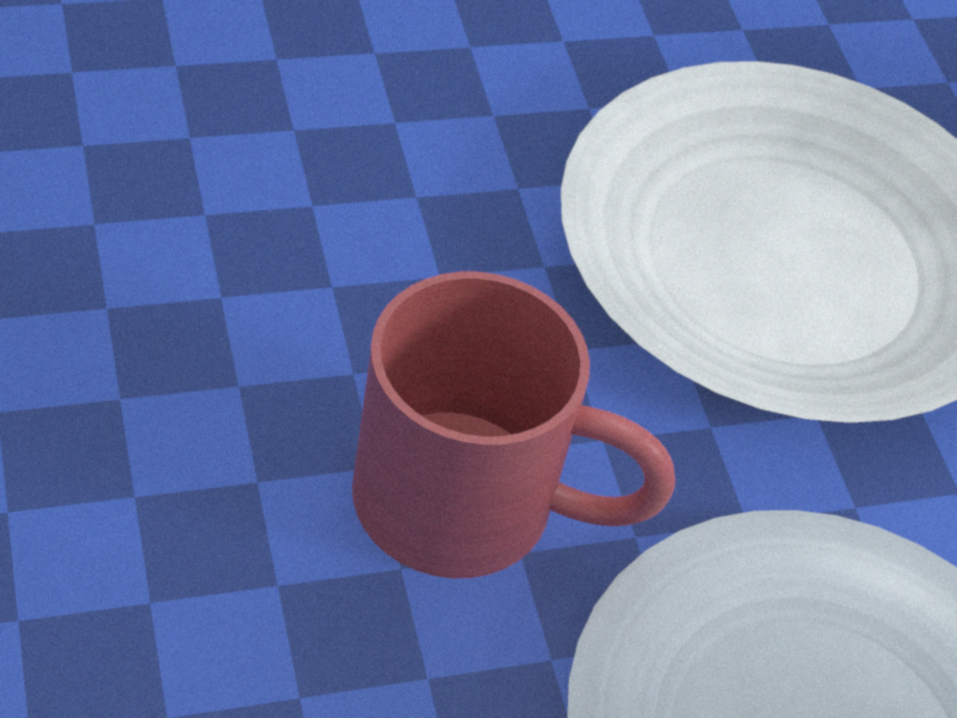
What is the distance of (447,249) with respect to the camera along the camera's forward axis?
70.7cm

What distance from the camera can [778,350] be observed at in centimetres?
69.1

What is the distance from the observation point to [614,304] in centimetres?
67.2

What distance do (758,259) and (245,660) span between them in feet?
0.875

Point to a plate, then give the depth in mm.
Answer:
(775,237), 728 mm

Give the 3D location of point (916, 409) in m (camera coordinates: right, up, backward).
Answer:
(0.158, -0.018, -0.658)

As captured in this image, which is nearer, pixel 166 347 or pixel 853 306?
pixel 166 347

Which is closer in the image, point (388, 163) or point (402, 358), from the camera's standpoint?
point (402, 358)

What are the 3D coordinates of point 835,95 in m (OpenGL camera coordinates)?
(0.150, 0.110, -0.763)

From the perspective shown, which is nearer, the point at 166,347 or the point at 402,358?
the point at 402,358

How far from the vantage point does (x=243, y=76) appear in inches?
29.58

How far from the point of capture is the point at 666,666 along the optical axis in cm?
59.5

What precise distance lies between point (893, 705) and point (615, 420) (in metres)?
0.136

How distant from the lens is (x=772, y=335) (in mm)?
696

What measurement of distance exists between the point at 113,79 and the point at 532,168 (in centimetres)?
17.4

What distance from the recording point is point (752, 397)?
652 millimetres

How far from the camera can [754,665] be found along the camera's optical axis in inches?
23.77

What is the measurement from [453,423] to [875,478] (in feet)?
0.511
